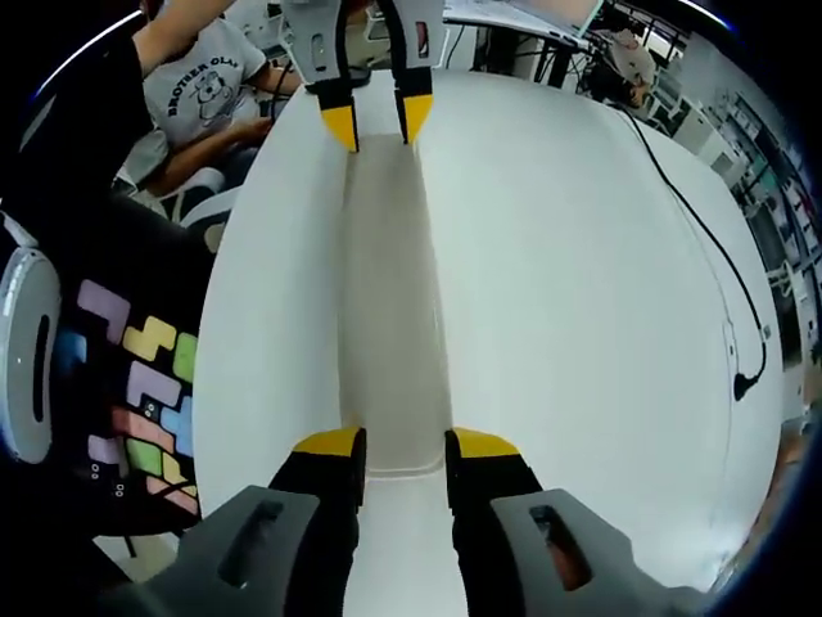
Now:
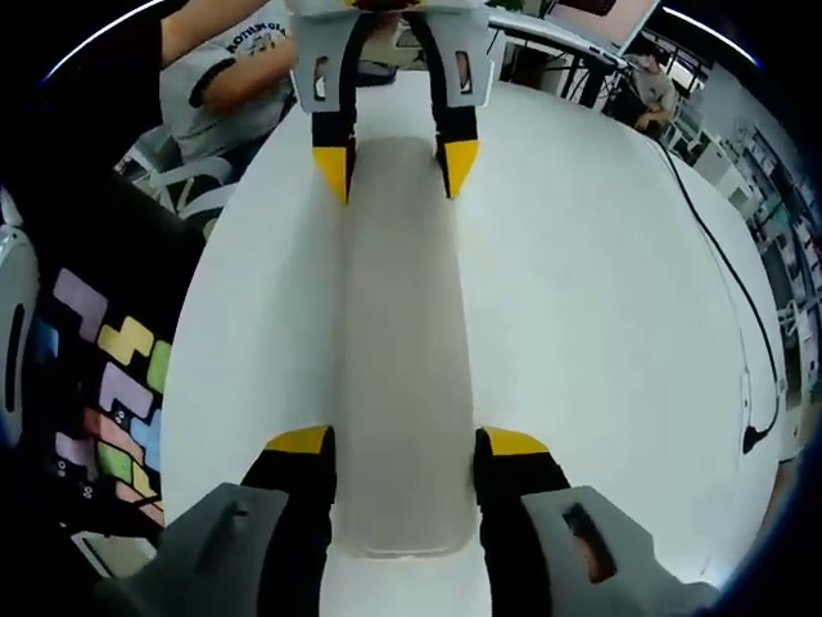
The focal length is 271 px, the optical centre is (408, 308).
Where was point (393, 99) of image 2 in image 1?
[370, 98]
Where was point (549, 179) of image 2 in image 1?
[517, 157]
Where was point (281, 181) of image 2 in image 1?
[282, 182]
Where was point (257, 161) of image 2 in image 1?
[256, 166]
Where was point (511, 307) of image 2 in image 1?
[488, 267]
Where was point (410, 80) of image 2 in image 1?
[382, 79]
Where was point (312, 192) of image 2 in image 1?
[311, 188]
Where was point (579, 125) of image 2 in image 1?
[548, 105]
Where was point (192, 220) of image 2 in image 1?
[194, 227]
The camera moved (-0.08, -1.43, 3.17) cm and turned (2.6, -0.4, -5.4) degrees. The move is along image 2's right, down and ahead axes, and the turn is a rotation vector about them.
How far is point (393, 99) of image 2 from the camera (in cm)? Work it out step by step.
Same point in image 1: (370, 98)
Lens distortion: too large to triangulate
Depth by eye ≈ 24.0 cm
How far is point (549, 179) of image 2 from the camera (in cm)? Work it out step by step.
Same point in image 1: (517, 157)
Lens distortion: too large to triangulate
Depth by eye ≈ 19.0 cm
